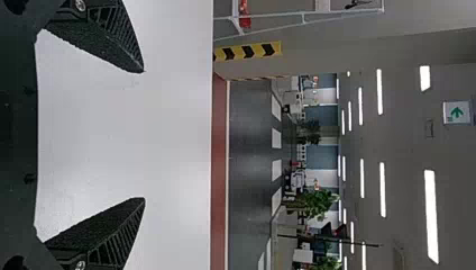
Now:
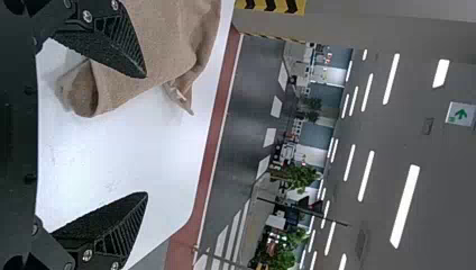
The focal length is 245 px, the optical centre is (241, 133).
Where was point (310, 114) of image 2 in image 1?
[311, 137]
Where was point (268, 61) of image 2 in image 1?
[259, 97]
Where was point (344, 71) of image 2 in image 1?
[333, 89]
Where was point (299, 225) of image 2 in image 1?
[328, 254]
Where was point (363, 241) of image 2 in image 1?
[399, 260]
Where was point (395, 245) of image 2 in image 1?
[435, 260]
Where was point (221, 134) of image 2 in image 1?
[227, 180]
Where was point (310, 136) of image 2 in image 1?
[316, 159]
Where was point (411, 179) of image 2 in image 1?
[429, 184]
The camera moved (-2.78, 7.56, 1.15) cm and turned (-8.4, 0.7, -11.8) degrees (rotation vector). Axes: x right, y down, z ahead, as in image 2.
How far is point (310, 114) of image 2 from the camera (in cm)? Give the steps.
Match in image 1: (311, 137)
Lens distortion: small
Without the rotation = (311, 137) rotated by (8.4, -0.7, 11.8) degrees = (309, 115)
Shift in x = 309 - 310 = -1 px, too small to triangulate
Estimated depth ≈ 1416.0 cm
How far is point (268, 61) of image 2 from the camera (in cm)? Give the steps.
Match in image 1: (259, 97)
Lens distortion: small
Without the rotation = (259, 97) rotated by (8.4, -0.7, 11.8) degrees = (267, 64)
Shift in y = 64 - 61 = 3 px, too small to triangulate
Estimated depth ≈ 506.7 cm
